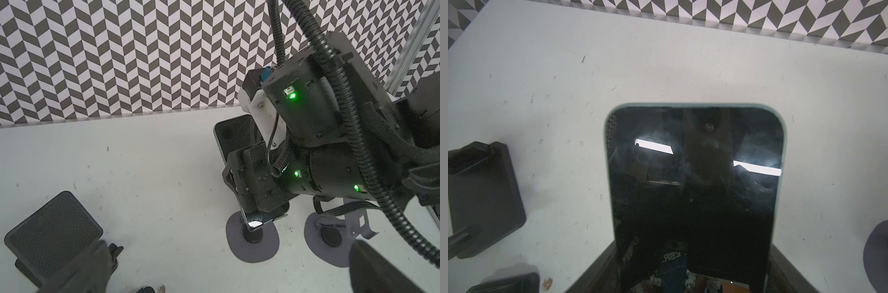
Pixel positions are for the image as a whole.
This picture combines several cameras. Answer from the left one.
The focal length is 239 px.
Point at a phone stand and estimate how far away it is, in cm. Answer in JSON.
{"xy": [264, 248], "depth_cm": 36.9}
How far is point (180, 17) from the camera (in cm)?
52.8
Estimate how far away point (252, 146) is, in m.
0.269
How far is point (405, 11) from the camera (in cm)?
68.8
